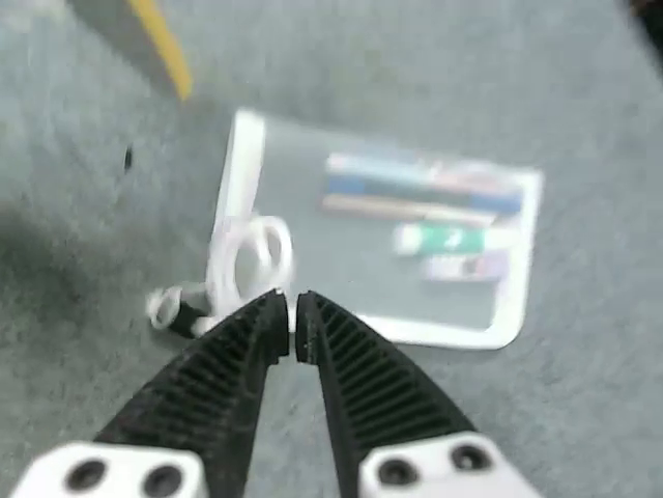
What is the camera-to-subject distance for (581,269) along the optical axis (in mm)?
349

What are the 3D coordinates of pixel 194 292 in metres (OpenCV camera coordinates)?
(-0.077, 0.028, 0.278)

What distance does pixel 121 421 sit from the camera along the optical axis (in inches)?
3.38

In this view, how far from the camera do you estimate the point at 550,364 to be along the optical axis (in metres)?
0.332

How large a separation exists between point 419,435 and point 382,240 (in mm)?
230

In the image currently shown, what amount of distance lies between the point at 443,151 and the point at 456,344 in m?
0.134

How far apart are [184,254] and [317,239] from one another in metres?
0.082

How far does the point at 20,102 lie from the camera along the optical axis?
10.46 inches

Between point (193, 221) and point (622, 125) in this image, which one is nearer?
point (193, 221)

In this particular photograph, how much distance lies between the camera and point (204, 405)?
9.2 cm

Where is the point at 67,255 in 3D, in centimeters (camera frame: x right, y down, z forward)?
(-14.3, 0.6, 26.3)

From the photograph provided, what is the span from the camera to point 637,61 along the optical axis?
389 millimetres

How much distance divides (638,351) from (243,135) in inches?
12.85

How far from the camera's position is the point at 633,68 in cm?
38.7

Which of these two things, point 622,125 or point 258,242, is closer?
point 258,242

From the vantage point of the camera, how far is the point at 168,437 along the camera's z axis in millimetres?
83

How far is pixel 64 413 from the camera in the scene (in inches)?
9.99

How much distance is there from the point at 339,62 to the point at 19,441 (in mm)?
294

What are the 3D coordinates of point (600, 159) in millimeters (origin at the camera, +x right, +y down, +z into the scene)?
(214, -66, 367)

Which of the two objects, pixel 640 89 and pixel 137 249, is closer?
pixel 137 249

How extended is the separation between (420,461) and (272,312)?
0.201 ft
